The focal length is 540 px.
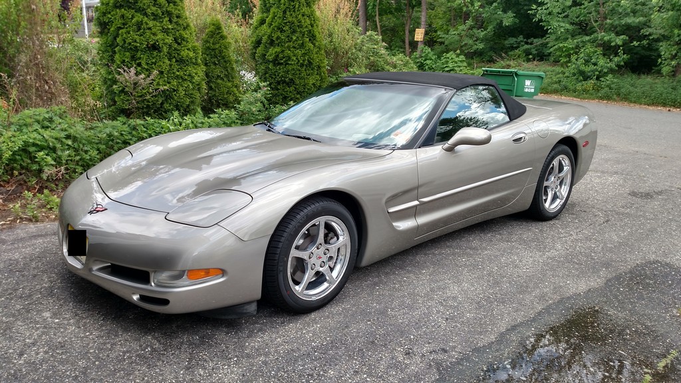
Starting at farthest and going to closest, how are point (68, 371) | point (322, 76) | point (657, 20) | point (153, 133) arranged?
point (657, 20), point (322, 76), point (153, 133), point (68, 371)

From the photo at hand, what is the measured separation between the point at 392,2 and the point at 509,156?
27366 mm

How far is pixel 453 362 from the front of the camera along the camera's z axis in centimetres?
257

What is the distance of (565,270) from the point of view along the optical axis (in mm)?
3689

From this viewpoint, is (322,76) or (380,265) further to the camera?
(322,76)

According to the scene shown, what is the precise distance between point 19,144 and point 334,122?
2.88 metres

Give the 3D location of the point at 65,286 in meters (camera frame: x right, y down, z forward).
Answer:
(-1.58, 0.55, 3.10)

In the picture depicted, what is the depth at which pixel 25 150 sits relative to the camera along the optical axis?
15.8 ft

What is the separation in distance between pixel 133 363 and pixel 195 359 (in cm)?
27

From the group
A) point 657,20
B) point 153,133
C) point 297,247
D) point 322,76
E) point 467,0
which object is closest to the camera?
point 297,247

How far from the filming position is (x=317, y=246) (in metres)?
2.95

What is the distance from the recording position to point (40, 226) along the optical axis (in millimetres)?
4113

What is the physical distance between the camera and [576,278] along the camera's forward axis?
3.56m

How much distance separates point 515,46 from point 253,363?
2419 cm

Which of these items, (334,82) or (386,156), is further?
(334,82)

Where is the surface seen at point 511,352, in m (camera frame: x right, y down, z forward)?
(0.85, 0.80, 2.67)

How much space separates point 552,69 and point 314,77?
14404 millimetres

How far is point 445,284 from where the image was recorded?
3.41m

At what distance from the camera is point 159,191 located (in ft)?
9.31

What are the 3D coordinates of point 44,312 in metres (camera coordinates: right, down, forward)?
(-1.55, 0.64, 2.82)

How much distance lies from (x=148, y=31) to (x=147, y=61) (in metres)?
0.32

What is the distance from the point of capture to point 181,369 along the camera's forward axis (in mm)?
2418

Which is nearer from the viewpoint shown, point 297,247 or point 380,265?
point 297,247
